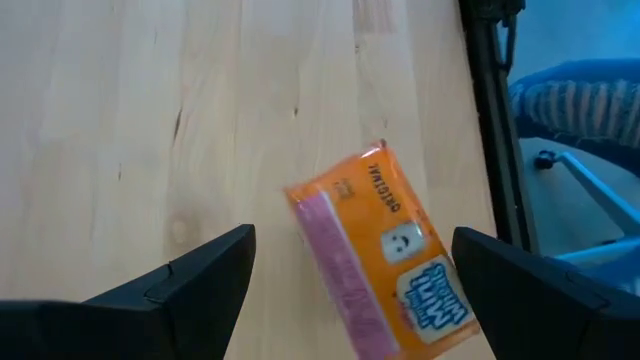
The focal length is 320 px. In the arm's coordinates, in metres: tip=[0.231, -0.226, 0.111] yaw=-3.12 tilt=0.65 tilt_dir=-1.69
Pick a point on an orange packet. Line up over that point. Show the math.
Orange packet: pixel (385, 265)
Where the gripper would land: (352, 239)
Gap right in the picture ≈ 0.009 m
Gap up in the picture ≈ -0.009 m
Picture right, in the arm's axes = (cos(yaw), sin(yaw)) = (cos(-3.12), sin(-3.12)) = (-1.000, -0.022)
Picture up, in the arm's axes = (-sin(yaw), cos(yaw)) = (0.022, -1.000)
Move = gap right × picture right + gap up × picture up = 0.009 × (-1.000, -0.022) + (-0.009) × (0.022, -1.000) = (-0.009, 0.009) m
New position = tip + move = (0.231, -0.226) + (-0.009, 0.009) = (0.222, -0.217) m
Distance to move = √((-0.009)² + 0.009²) = 0.013 m
Lined up already (within 0.02 m)? 0.013 < 0.02, so yes
